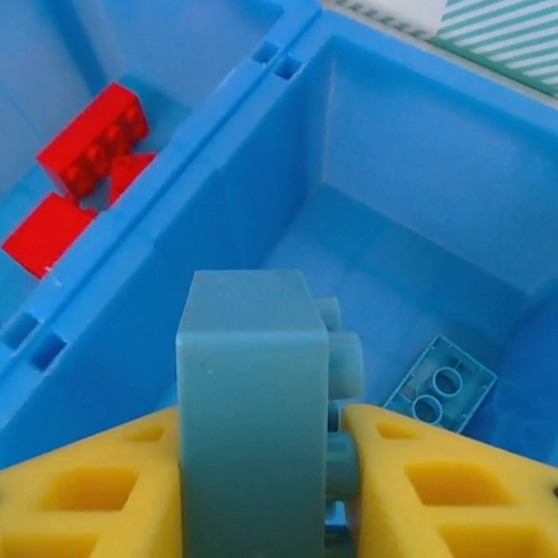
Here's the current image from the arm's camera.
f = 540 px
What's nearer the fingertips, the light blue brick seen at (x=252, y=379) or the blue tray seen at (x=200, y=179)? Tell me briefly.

Should be the light blue brick.

